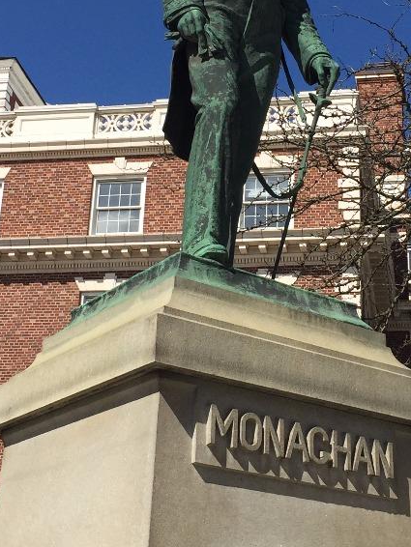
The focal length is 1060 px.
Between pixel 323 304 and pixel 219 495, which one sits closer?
pixel 219 495

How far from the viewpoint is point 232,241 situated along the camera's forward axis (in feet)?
16.5

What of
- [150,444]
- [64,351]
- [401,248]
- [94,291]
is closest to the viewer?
[150,444]

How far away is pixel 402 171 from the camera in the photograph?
1243cm

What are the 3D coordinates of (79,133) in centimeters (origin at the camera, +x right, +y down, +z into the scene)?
(-397, -441, 3339)

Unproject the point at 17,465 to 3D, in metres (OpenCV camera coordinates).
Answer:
(-0.86, 0.88, 5.01)

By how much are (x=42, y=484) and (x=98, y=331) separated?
0.70 metres

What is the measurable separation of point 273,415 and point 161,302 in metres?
0.66

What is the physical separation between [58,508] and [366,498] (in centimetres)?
132

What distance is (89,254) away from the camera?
31.2 metres

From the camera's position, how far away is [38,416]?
4.94 m

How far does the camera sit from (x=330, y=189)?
3048 centimetres

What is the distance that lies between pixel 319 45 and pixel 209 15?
28.4 inches

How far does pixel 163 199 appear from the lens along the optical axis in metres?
31.9

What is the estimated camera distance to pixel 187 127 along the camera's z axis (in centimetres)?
548

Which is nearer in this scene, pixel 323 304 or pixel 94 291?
pixel 323 304

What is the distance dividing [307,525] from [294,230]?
2444 cm

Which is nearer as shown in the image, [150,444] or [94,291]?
[150,444]

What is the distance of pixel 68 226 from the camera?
1265 inches

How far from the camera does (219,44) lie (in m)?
5.08

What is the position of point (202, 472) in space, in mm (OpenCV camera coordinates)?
(-10, 764, 4185)

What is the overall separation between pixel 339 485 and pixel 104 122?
30013mm

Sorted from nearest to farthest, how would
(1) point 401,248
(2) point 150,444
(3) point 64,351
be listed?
1. (2) point 150,444
2. (3) point 64,351
3. (1) point 401,248
